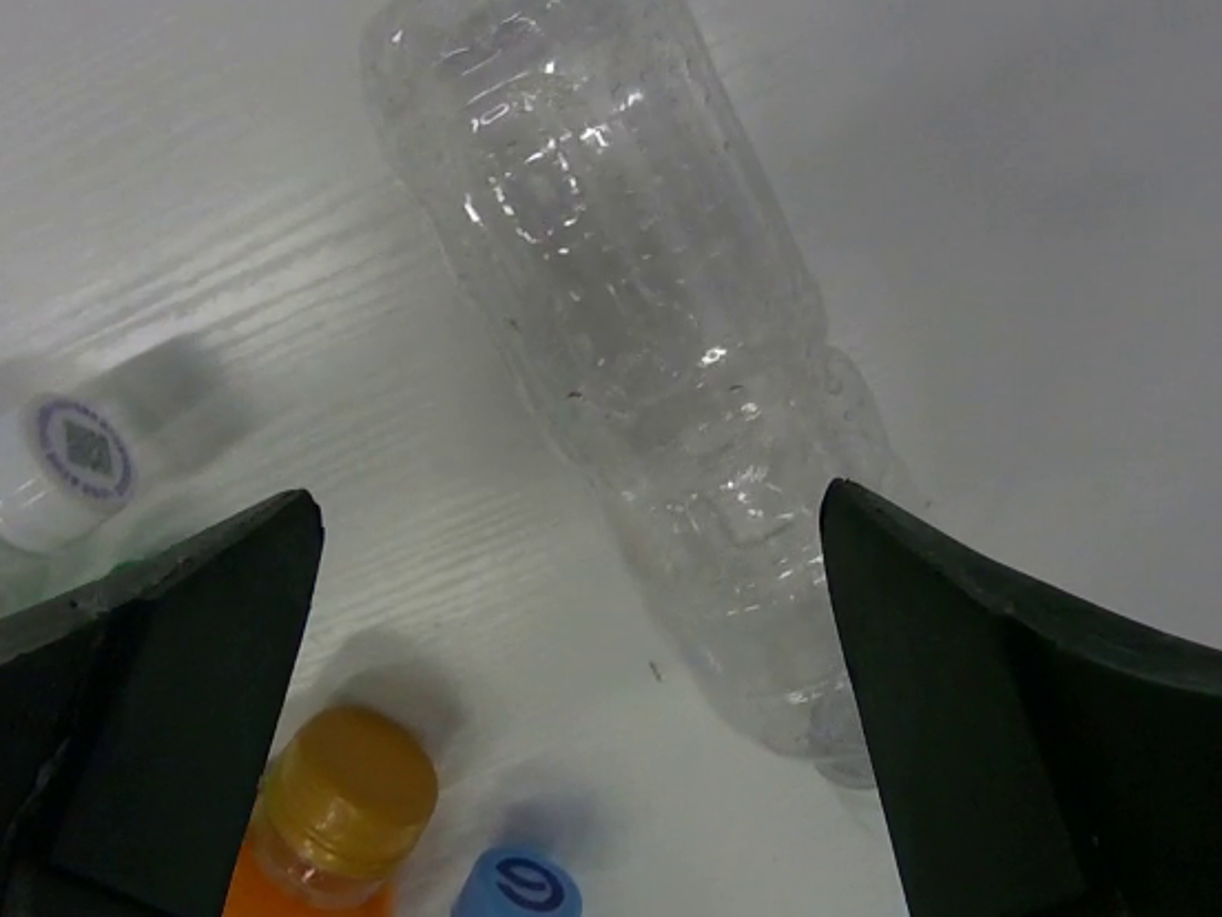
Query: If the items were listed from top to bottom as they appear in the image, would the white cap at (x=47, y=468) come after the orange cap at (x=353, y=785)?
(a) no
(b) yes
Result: (a) no
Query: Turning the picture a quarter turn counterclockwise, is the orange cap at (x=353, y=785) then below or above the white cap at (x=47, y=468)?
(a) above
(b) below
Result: (a) above
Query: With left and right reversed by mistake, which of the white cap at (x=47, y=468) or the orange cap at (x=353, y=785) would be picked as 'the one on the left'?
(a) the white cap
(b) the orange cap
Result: (b) the orange cap
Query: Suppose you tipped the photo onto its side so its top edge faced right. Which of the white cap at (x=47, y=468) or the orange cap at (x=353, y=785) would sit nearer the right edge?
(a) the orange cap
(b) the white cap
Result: (b) the white cap
